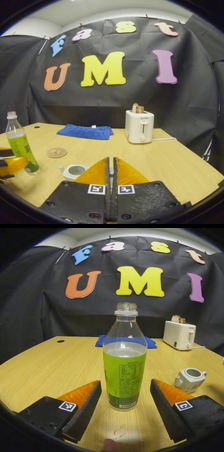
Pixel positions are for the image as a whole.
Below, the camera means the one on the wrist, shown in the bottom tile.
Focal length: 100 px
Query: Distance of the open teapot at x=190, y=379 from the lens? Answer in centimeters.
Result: about 12.8cm
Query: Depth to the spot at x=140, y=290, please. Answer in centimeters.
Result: about 55.9cm
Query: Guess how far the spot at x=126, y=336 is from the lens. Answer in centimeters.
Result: about 10.2cm
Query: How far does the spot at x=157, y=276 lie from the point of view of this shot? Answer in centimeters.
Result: about 50.5cm
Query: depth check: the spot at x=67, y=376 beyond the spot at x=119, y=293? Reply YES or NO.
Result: NO
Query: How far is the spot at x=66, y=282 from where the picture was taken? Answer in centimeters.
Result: about 60.2cm
